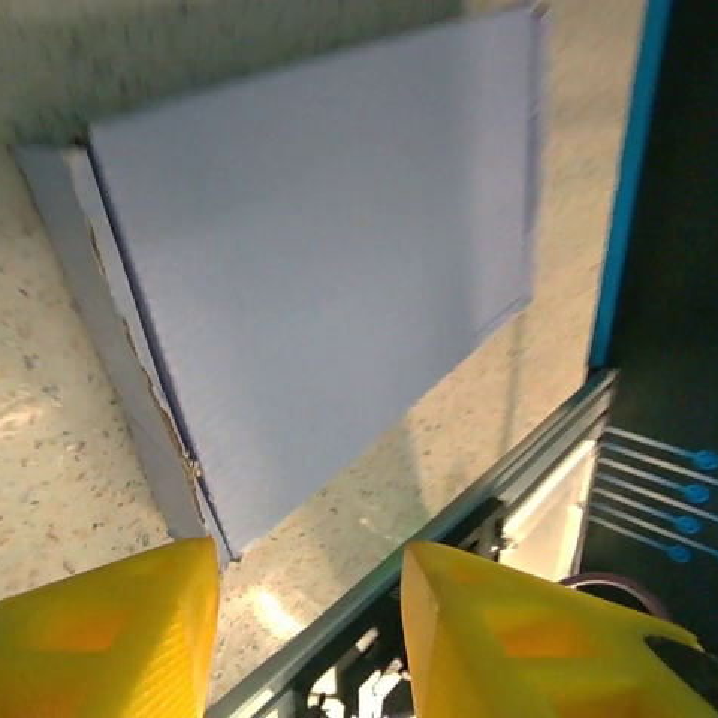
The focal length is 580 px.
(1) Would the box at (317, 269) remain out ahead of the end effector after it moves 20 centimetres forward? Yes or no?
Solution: No
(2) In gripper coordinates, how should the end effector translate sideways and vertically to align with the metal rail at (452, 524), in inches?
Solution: 4 inches to the right / 8 inches down
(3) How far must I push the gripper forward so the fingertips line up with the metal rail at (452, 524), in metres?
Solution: Approximately 0.22 metres
